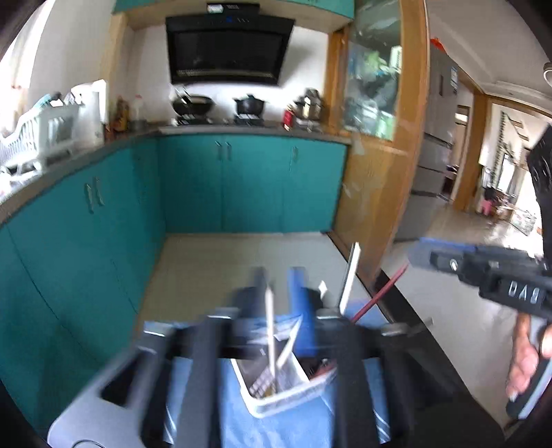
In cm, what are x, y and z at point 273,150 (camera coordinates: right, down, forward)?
(-2.0, -43.6, 131.0)

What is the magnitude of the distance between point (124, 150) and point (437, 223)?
3230 millimetres

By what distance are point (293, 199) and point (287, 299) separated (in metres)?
0.72

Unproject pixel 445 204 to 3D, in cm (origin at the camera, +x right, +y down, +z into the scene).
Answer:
(322.9, -26.9, 310.3)

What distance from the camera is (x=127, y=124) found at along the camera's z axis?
43.65 inches

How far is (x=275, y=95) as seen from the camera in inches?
62.67

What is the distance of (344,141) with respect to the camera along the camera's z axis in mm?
1358

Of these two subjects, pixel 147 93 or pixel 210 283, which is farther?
pixel 147 93

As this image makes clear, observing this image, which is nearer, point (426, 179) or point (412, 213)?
point (426, 179)

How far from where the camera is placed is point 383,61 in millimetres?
917

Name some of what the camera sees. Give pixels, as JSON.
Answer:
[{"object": "white chopstick", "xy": [271, 327]}, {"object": "white utensil basket", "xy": [276, 406]}]

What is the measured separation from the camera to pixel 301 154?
1360 mm

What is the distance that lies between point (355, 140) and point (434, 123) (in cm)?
76.1

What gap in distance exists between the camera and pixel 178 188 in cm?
129.3

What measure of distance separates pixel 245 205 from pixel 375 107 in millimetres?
1101

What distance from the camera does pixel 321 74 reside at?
5.134ft

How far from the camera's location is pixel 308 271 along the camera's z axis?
1.31 m
